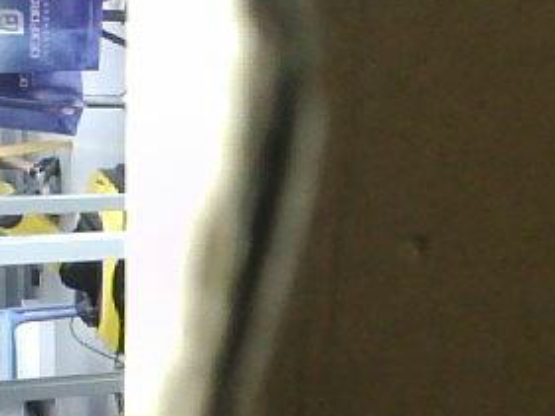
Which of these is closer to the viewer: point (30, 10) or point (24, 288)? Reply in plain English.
Point (30, 10), it seems.
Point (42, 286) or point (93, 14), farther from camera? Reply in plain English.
Point (42, 286) is farther.
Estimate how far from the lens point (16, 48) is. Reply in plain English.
Close to 206 centimetres.
